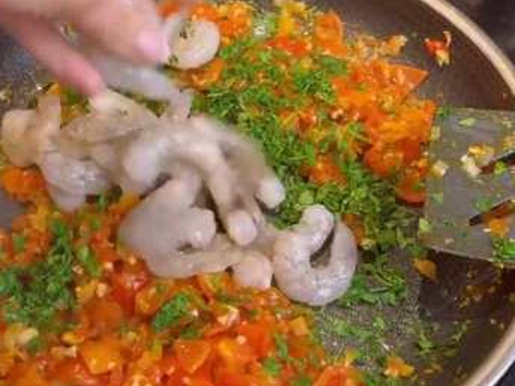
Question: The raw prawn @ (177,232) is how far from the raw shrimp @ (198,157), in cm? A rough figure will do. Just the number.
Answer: 4

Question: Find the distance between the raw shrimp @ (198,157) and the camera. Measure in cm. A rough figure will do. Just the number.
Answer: 65

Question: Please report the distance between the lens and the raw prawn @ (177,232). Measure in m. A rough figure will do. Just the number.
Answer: 0.64

